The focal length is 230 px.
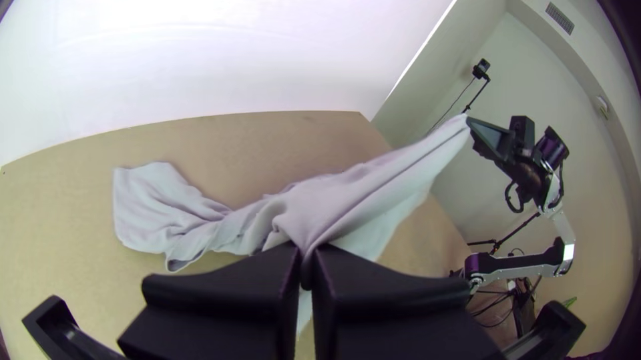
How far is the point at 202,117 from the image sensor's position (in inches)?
19.97

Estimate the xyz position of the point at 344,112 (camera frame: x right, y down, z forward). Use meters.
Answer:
(0.144, -0.267, 0.837)

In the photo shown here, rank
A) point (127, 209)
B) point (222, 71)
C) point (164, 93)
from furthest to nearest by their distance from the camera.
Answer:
point (222, 71), point (164, 93), point (127, 209)

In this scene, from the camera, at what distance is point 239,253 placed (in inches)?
13.19

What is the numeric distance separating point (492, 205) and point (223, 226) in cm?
198.3

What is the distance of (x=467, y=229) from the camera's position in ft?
5.419

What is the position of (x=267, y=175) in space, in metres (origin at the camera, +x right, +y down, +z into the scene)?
(-0.080, -0.015, 0.479)

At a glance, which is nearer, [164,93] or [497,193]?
[164,93]

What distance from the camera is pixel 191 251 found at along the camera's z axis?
0.989 feet

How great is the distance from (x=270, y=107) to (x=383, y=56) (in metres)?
0.484

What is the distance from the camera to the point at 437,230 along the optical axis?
624 millimetres

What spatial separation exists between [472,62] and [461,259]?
5.386ft

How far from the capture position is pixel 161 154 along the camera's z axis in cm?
39.3

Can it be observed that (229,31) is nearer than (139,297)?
No

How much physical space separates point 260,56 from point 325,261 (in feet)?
1.785

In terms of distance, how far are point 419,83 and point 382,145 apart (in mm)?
626

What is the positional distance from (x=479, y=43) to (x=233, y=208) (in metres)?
1.923

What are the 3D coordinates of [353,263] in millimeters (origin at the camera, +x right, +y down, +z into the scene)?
(14, 24, 64)

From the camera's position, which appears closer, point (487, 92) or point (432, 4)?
point (432, 4)

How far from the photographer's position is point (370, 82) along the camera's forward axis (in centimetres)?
83.9

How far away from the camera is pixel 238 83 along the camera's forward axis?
0.513 metres

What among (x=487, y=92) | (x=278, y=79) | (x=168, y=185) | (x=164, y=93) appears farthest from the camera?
(x=487, y=92)

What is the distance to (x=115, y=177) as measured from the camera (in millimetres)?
315
